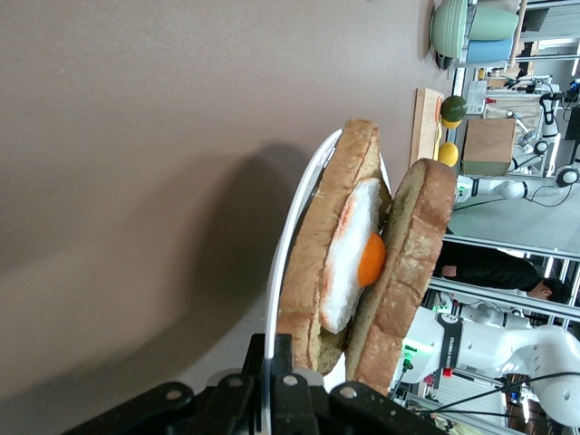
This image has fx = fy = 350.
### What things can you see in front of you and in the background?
I can see bread with a fried egg on a white plate, a black gripper, a wooden board, some fruit, stacked dishes, a cardboard box, white robot arms and a person.

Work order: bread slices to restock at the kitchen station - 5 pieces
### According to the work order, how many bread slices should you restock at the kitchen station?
5 pieces

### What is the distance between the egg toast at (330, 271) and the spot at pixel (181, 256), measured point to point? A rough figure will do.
7 centimeters

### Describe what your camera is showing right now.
A black gripper is at a white plate holding bread and a fried egg over a plain surface, with a lab full of robot arms behind it.

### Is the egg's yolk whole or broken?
It looks whole.

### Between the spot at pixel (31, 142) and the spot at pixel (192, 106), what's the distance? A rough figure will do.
7 centimeters

